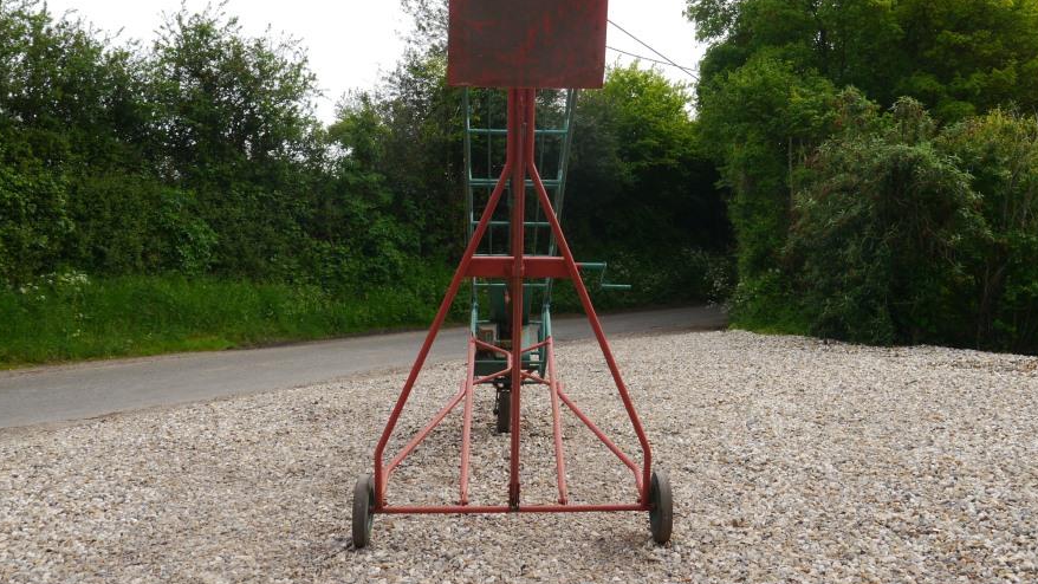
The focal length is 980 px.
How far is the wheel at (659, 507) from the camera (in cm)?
492.0
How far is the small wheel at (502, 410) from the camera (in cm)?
760.0
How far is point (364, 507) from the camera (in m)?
4.823
